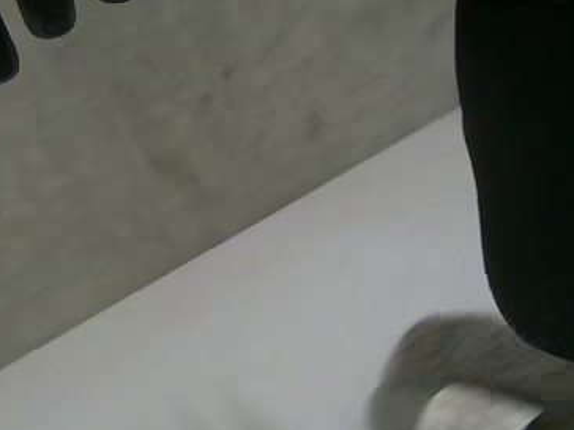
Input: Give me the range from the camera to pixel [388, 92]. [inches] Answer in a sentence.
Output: Pixel [388, 92] is at a depth of 30.1 inches.
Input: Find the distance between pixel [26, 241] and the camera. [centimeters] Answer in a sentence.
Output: Relative to the camera, pixel [26, 241] sits at a depth of 60.9 centimeters.
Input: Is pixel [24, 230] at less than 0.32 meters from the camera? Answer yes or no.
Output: No.
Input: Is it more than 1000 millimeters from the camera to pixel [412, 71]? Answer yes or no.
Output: No.
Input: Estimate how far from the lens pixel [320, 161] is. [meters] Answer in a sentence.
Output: From the viewpoint of this photo, pixel [320, 161] is 0.741 meters away.
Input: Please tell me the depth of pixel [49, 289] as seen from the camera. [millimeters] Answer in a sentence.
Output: The z-distance from the camera to pixel [49, 289] is 627 millimeters.
